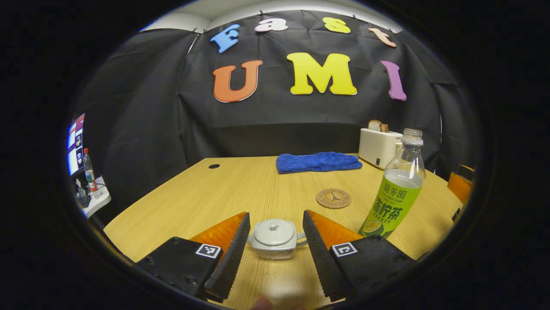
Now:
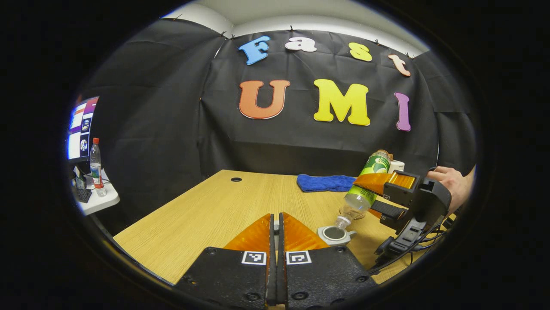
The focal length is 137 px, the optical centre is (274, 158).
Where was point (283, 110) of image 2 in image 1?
[257, 89]
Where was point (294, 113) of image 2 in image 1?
[269, 90]
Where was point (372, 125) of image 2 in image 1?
[359, 94]
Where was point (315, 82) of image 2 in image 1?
[288, 56]
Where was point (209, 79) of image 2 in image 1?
[185, 73]
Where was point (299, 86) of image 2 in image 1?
[273, 63]
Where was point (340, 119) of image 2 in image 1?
[321, 91]
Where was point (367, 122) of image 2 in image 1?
[353, 91]
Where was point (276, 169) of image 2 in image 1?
[258, 152]
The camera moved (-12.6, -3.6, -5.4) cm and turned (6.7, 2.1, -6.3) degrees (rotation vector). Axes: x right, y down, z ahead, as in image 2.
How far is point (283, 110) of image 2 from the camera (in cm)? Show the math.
Match in image 1: (257, 89)
Lens distortion: too large to triangulate
Estimated depth ≈ 74.5 cm
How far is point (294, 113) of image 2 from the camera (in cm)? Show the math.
Match in image 1: (269, 90)
Lens distortion: too large to triangulate
Estimated depth ≈ 73.6 cm
